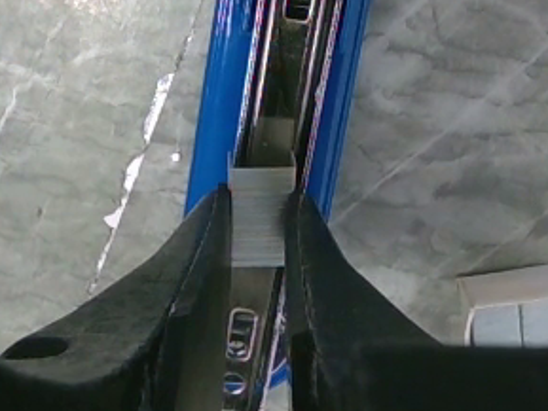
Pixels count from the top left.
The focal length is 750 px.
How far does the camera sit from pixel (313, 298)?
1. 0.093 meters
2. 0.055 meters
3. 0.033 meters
1
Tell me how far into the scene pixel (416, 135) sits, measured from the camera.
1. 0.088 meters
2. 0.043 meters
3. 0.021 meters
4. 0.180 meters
4
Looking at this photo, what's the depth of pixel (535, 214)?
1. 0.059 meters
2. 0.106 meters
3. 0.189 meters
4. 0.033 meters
3
